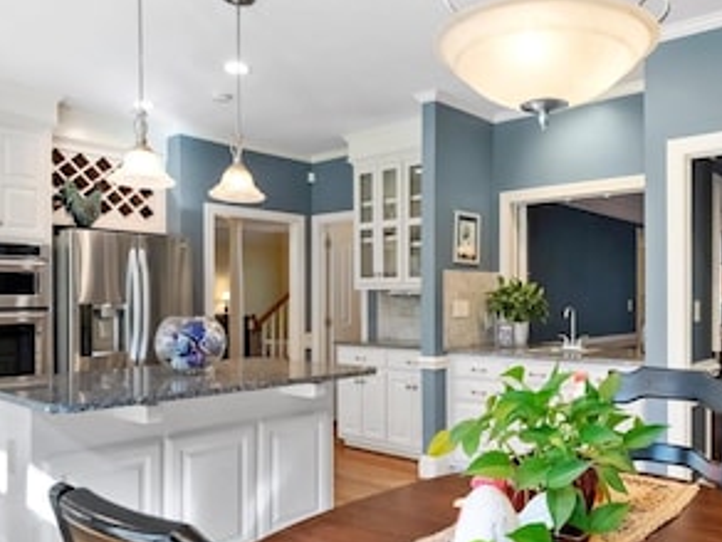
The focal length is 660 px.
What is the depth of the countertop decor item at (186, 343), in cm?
299.0
